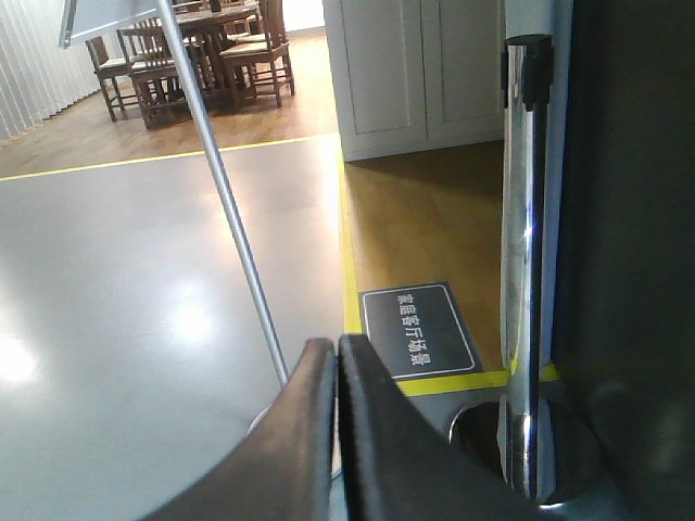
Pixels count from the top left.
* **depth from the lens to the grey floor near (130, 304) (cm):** 194.8
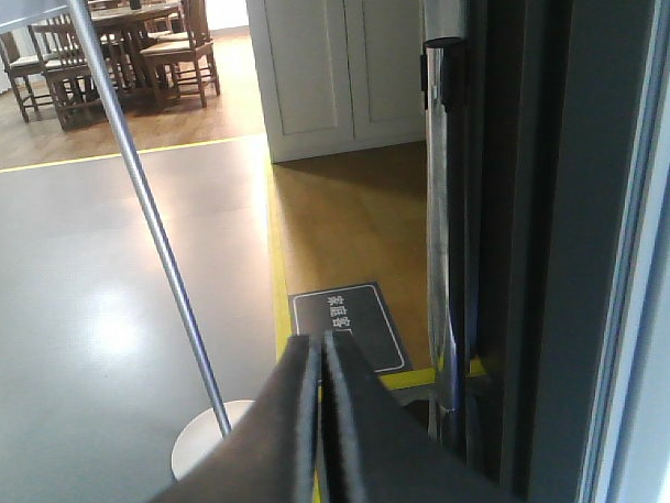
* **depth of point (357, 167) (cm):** 280.1
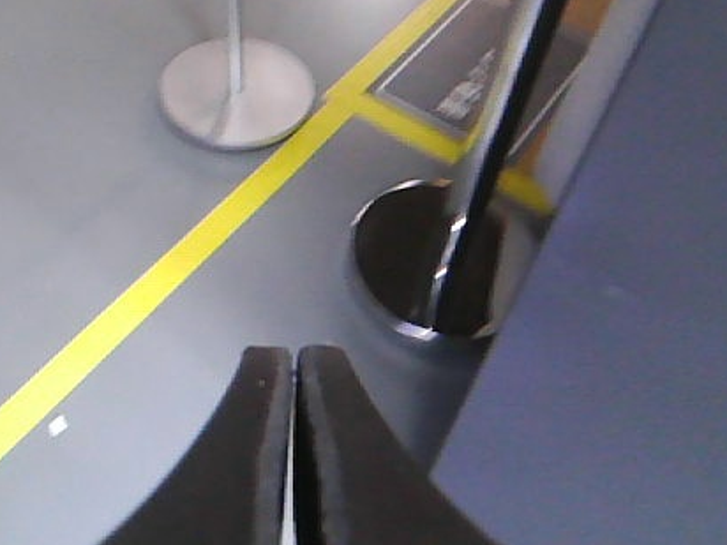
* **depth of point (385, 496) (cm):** 8.3
